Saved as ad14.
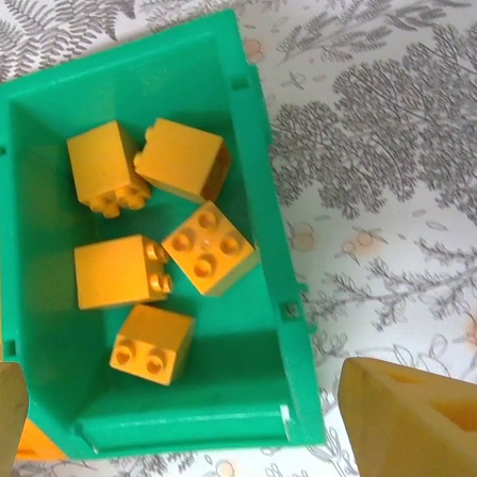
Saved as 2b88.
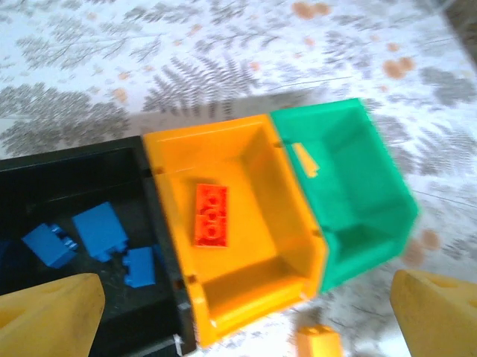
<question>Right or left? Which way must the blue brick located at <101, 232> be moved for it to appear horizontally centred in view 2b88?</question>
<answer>Right.</answer>
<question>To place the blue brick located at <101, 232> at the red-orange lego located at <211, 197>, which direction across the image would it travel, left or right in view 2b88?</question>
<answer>Right.</answer>
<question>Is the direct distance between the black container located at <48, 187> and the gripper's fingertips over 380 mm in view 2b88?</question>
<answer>Nope.</answer>
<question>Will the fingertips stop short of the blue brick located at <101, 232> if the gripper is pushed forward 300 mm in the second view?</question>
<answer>Nope.</answer>
